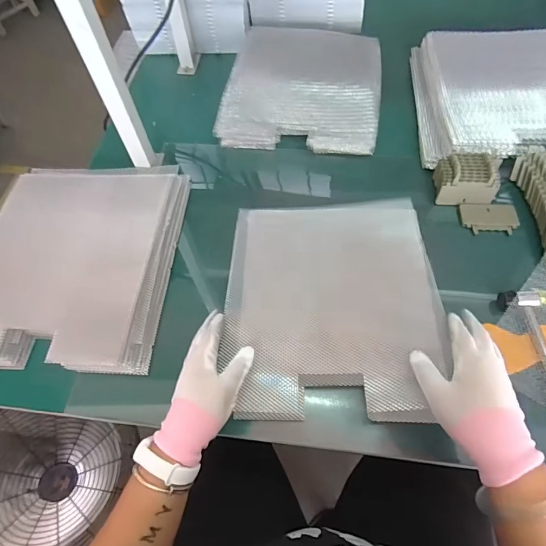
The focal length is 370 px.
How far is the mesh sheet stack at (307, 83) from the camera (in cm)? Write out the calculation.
Opposite edges: (222, 94), (381, 94)
Actual size ≈ 32.1 cm
Size in the image = 381 − 222 = 159 px
Depth = focal length × actual size / size in the image = 370 × 32.1 / 159 = 74.7 cm
